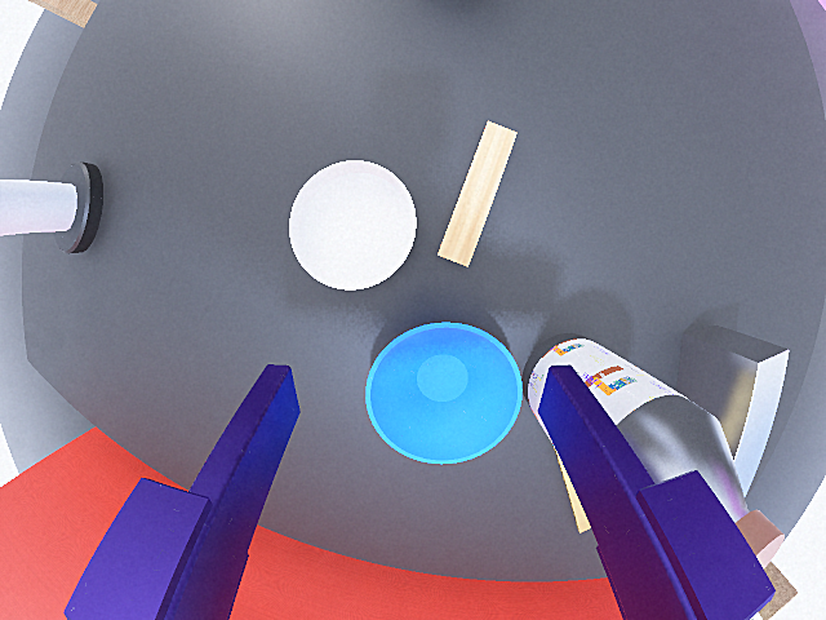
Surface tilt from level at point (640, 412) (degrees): 90
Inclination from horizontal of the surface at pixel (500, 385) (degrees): 53
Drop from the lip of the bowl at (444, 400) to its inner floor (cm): 3
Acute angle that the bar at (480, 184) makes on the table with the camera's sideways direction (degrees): 70
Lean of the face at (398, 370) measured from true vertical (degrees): 40
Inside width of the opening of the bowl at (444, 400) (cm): 8
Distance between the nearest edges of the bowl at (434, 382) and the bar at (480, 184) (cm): 4
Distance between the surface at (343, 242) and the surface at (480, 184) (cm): 9
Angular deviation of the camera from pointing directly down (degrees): 10
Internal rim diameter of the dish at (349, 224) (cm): 7
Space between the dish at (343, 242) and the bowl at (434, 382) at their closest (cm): 3
